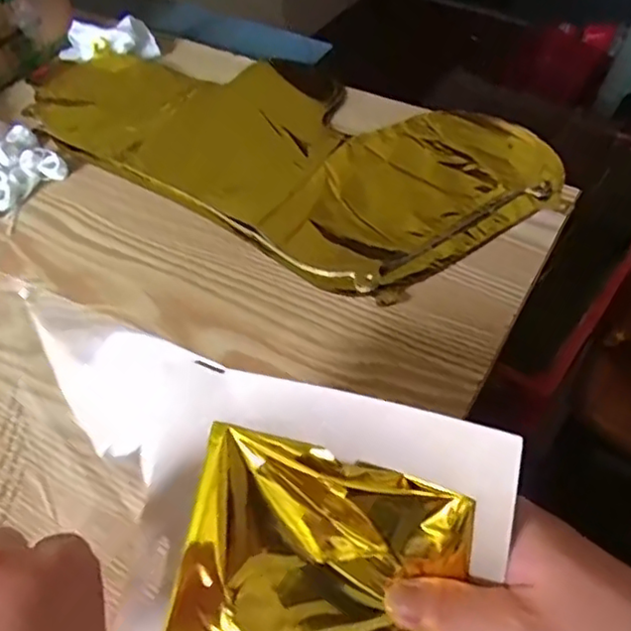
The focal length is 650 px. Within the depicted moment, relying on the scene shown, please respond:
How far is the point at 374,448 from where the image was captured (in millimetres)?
268

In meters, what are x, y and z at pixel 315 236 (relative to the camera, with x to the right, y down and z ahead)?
(0.000, -0.055, 0.455)

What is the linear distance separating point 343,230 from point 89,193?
0.204 m

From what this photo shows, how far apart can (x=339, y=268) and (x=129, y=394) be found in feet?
0.592

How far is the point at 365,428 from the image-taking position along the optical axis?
0.269 metres

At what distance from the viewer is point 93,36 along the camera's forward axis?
0.612 m

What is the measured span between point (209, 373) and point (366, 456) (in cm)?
8.1

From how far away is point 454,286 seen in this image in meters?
0.426

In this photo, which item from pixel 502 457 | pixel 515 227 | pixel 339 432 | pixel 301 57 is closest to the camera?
pixel 502 457

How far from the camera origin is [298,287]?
1.421 feet

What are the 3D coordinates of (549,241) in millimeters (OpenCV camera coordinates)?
(161, -51, 450)

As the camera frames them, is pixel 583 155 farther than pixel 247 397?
Yes

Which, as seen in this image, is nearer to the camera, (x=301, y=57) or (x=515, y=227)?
(x=515, y=227)

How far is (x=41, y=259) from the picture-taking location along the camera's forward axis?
1.528ft

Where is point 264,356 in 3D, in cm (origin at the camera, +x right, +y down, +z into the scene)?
(-3.2, 2.5, 40.2)

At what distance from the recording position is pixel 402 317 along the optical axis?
1.351ft

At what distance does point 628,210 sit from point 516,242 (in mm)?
621

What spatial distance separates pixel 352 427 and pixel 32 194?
35.9cm

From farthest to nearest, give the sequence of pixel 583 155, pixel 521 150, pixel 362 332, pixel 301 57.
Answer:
pixel 583 155, pixel 301 57, pixel 521 150, pixel 362 332

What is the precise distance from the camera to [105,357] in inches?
12.10

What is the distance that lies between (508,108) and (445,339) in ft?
2.323

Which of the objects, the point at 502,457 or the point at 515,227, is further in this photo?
the point at 515,227

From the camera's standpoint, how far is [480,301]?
417 millimetres
